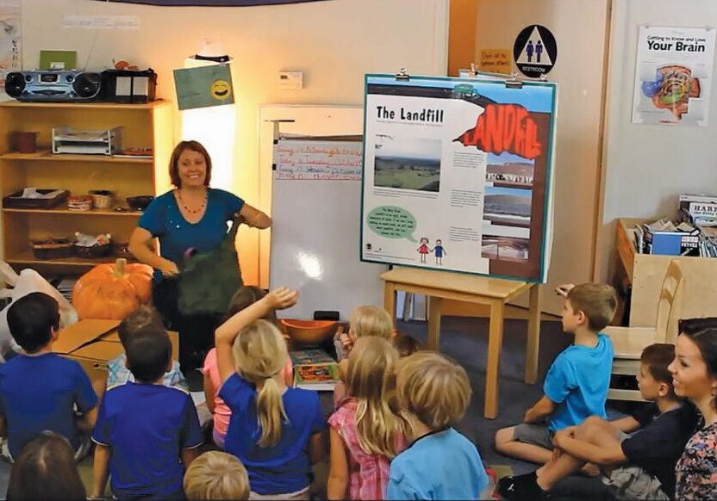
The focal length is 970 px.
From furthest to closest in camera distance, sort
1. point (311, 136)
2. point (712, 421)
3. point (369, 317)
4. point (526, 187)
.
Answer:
point (311, 136)
point (526, 187)
point (369, 317)
point (712, 421)

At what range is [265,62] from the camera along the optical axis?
569cm

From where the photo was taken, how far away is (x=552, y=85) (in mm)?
4289

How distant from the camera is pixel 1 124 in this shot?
5.67 meters

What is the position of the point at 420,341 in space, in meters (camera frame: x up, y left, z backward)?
(-0.50, -0.35, -5.39)

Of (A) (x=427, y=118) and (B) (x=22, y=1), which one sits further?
(B) (x=22, y=1)

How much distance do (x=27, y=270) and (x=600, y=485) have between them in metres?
2.74

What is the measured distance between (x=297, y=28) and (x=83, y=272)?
1953mm

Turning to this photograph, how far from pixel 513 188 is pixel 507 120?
1.01ft

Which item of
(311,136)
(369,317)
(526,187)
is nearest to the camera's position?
(369,317)

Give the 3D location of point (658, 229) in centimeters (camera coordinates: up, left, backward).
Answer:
(11, -153, -497)

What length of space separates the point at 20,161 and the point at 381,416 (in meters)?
3.69

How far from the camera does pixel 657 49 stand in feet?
17.2

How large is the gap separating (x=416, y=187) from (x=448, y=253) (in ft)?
1.13

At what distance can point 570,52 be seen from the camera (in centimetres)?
551

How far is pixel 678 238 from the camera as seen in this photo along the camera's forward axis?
4.70 m

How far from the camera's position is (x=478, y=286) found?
4395mm

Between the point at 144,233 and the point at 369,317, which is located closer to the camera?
the point at 369,317

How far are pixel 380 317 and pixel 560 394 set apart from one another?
758mm

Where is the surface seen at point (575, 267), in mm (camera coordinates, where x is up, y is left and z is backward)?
(-98, -1270, -5700)

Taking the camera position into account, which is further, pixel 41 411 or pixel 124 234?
pixel 124 234

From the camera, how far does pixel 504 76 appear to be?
4.65m

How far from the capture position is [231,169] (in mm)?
5656
